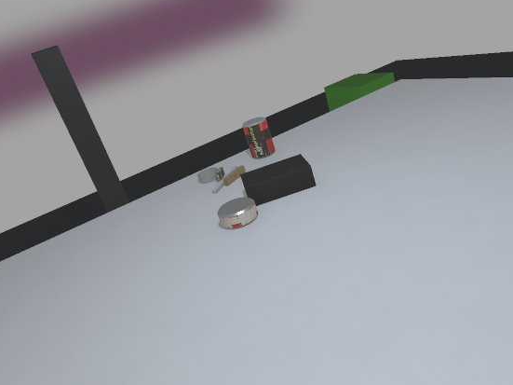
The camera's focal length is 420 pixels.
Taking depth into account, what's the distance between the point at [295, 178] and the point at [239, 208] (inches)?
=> 6
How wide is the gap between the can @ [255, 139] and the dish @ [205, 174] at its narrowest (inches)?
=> 5
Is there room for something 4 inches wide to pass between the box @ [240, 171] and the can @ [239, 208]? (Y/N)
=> Y
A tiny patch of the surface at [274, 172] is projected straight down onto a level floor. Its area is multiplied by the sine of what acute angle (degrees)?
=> 88
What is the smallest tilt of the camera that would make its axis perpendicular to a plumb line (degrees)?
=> 22
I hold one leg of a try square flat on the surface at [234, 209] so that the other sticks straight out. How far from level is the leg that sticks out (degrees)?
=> 89
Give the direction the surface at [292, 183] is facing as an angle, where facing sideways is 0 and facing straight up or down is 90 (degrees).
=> 0
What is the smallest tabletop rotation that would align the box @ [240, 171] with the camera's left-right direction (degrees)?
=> 54
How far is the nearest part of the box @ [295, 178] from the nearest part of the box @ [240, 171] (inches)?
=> 4
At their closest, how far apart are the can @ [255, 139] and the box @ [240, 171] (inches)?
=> 3
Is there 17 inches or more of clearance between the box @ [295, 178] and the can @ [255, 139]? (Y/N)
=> N
